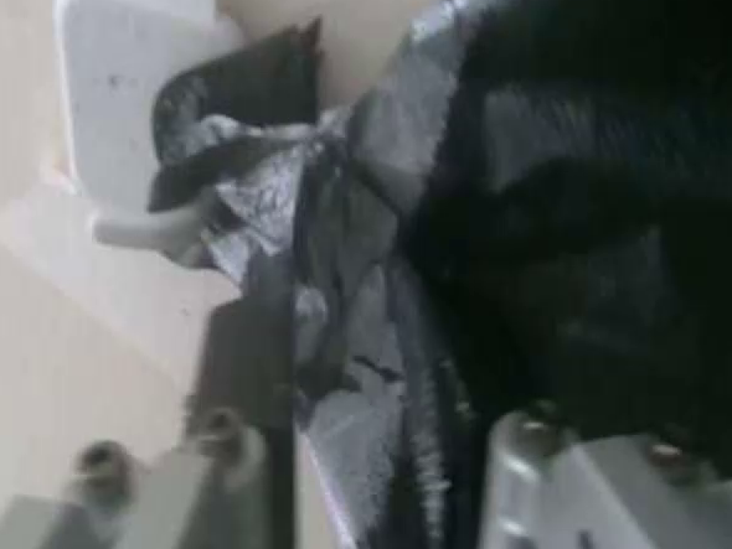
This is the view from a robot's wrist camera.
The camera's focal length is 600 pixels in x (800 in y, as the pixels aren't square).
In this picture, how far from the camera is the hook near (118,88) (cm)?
Somewhere near 15.5 cm.
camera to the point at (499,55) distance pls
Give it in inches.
Roughly 4.0 in from the viewpoint.
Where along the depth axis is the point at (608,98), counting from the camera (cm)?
That's 10.1 cm.
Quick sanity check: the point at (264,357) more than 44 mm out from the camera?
yes
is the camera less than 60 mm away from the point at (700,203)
no
